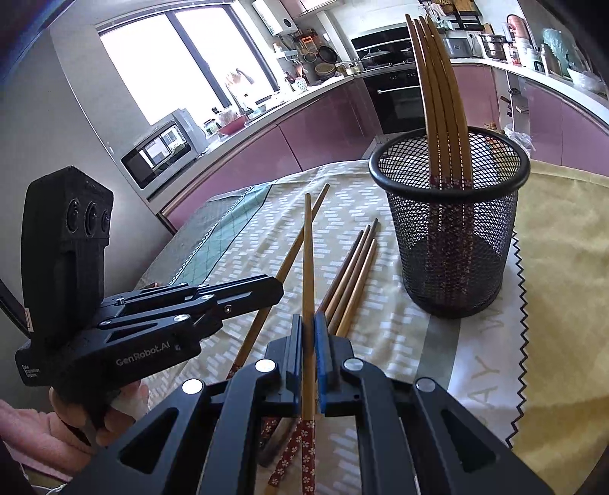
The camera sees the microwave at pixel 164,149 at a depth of 75.2 cm.
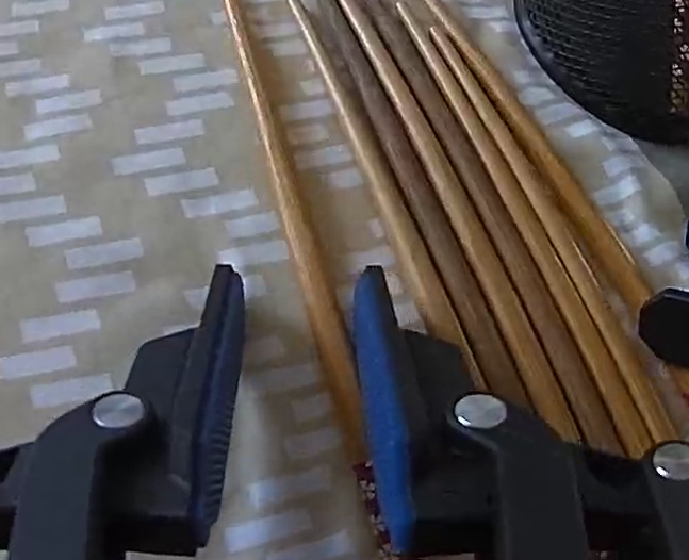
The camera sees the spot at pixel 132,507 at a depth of 7.5 cm.
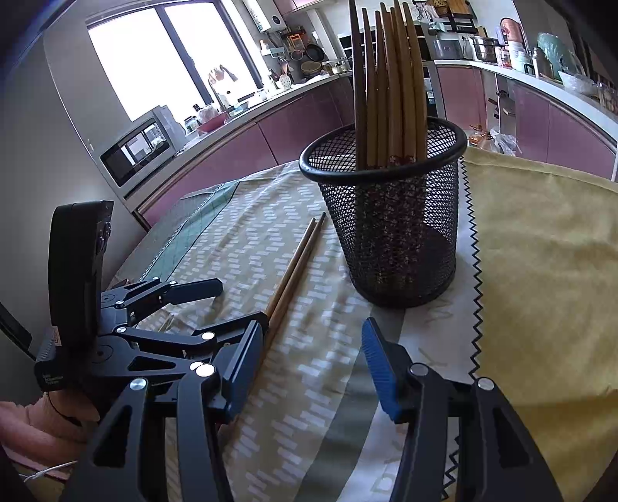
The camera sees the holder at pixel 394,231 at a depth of 10.4 cm.
